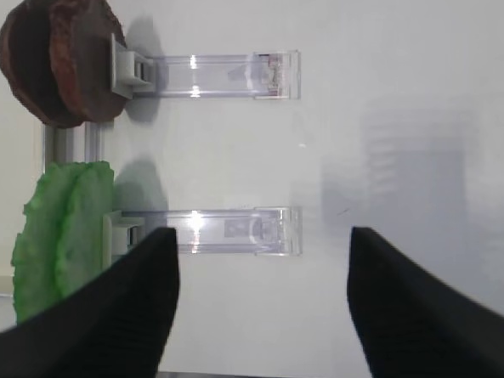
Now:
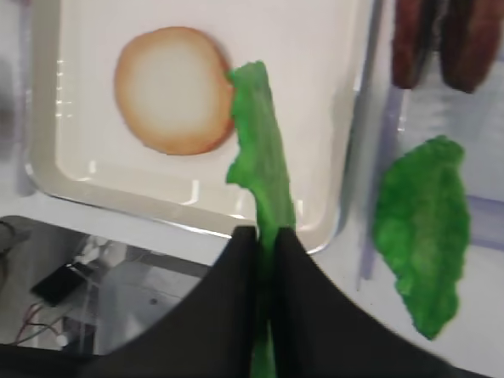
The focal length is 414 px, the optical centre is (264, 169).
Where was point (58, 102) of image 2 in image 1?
out of view
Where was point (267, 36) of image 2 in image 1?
out of view
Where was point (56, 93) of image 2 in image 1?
out of view
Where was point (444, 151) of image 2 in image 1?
[76, 170]
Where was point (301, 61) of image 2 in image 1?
[7, 121]
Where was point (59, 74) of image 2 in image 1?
out of view
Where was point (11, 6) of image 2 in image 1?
out of view
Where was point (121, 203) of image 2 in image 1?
out of view
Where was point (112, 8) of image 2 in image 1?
out of view
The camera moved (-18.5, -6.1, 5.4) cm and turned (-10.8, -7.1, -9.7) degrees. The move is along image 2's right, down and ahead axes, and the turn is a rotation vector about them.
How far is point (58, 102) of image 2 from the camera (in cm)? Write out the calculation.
Match in image 1: out of view, so can't triangulate
Depth by eye ≈ 35.2 cm
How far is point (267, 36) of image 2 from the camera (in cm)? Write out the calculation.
Match in image 1: out of view, so can't triangulate
Depth by eye ≈ 30.9 cm
